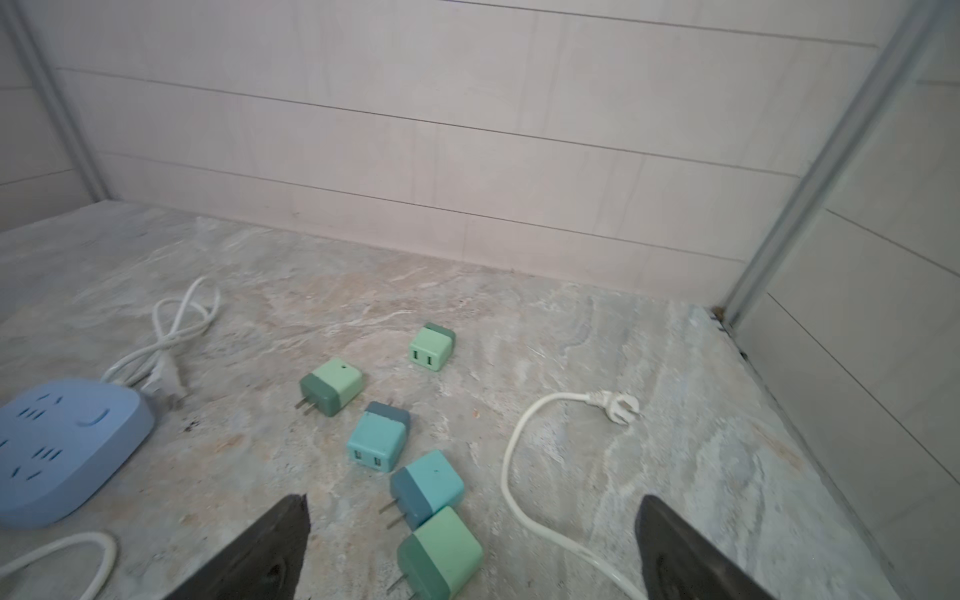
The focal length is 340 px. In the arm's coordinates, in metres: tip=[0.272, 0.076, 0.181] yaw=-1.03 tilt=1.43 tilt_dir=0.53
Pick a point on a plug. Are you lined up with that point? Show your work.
Plug: pixel (425, 484)
Going straight down, the gripper lands: below the image
Offset right in the image ≈ -0.014 m
Offset up in the image ≈ 0.097 m
Image right, in the arm's axes = (cos(yaw), sin(yaw)) = (cos(-1.03), sin(-1.03)) = (0.515, -0.857)
Image up, in the arm's axes = (-sin(yaw), cos(yaw)) = (0.857, 0.515)
Move = offset right × image right + offset up × image up = -0.014 × (0.515, -0.857) + 0.097 × (0.857, 0.515) = (0.076, 0.062) m
Goal = tip + move = (0.272, 0.076) + (0.076, 0.062) = (0.348, 0.138) m
Length of the move = √(0.076² + 0.062²) = 0.098 m
Lined up (within 0.02 m)? 0.098 ≥ 0.02, so no
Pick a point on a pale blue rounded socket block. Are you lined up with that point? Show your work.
Pale blue rounded socket block: pixel (375, 444)
Going straight down, the gripper lands: below the image
Offset right in the image ≈ -0.058 m
Offset up in the image ≈ 0.128 m
Image right, in the arm's axes = (cos(yaw), sin(yaw)) = (cos(-1.03), sin(-1.03)) = (0.515, -0.857)
Image up, in the arm's axes = (-sin(yaw), cos(yaw)) = (0.857, 0.515)
Move = offset right × image right + offset up × image up = -0.058 × (0.515, -0.857) + 0.128 × (0.857, 0.515) = (0.080, 0.116) m
Goal = tip + move = (0.272, 0.076) + (0.080, 0.116) = (0.352, 0.192) m
Length of the move = √(0.080² + 0.116²) = 0.141 m
Lined up (within 0.02 m)? 0.141 ≥ 0.02, so no
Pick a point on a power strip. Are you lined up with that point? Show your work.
Power strip: pixel (75, 426)
Going straight down, the gripper lands: below the image
Offset right in the image ≈ -0.285 m
Offset up in the image ≈ 0.123 m
Image right, in the arm's axes = (cos(yaw), sin(yaw)) = (cos(-1.03), sin(-1.03)) = (0.515, -0.857)
Image up, in the arm's axes = (-sin(yaw), cos(yaw)) = (0.857, 0.515)
Move = offset right × image right + offset up × image up = -0.285 × (0.515, -0.857) + 0.123 × (0.857, 0.515) = (-0.041, 0.308) m
Goal = tip + move = (0.272, 0.076) + (-0.041, 0.308) = (0.231, 0.384) m
Length of the move = √((-0.041)² + 0.308²) = 0.311 m
Lined up (within 0.02 m)? 0.311 ≥ 0.02, so no
